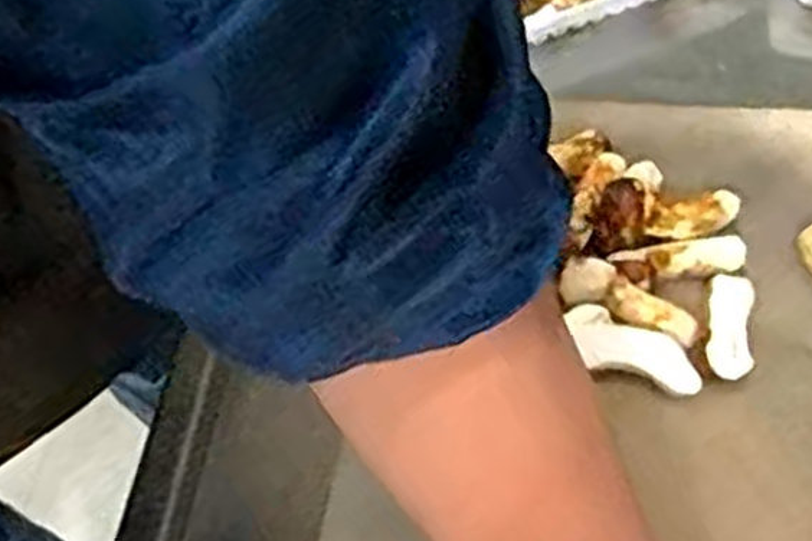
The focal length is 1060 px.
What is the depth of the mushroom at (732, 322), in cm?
50.5
